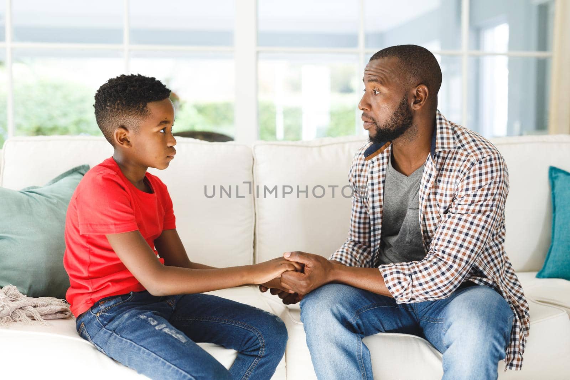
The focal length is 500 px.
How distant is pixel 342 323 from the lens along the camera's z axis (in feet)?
4.05

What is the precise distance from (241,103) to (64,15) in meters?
3.98

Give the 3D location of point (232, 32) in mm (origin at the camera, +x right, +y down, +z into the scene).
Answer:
(-582, -1749, 5504)

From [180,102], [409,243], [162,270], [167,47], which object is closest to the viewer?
[162,270]

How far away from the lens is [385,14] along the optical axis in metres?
3.19

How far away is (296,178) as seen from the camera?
1846 millimetres

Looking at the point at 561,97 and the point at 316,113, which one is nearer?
the point at 561,97

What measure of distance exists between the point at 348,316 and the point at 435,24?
2294 millimetres

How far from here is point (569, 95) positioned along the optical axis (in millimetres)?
2654

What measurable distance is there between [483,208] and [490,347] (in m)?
0.35

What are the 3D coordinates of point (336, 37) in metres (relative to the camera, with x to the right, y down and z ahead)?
(0.35, -1.04, 3.40)

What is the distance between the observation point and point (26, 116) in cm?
543

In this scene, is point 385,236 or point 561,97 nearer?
point 385,236

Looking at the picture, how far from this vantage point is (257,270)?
1.30 m

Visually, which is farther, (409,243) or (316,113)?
(316,113)

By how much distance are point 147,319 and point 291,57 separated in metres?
1.94

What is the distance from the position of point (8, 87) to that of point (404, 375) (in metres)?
2.15

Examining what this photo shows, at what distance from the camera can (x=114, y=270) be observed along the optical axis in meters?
1.24

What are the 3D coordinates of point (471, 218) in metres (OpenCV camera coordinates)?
(0.48, 0.07, 1.27)

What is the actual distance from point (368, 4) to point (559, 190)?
1933mm

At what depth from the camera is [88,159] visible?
178 cm

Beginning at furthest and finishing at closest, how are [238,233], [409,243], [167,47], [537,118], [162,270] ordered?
1. [537,118]
2. [167,47]
3. [238,233]
4. [409,243]
5. [162,270]

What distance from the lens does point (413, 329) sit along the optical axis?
1333mm
